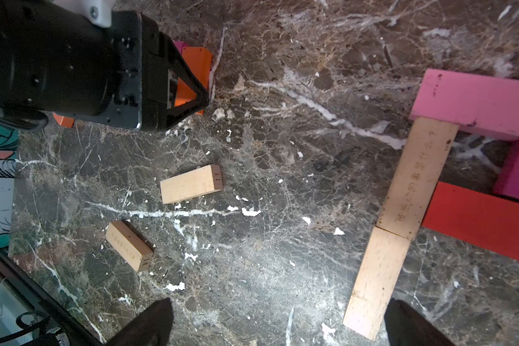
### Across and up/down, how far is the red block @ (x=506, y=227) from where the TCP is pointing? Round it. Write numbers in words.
right by thirteen centimetres; up by one centimetre

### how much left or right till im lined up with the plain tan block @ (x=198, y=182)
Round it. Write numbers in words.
left by eight centimetres

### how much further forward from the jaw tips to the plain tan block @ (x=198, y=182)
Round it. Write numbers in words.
fourteen centimetres

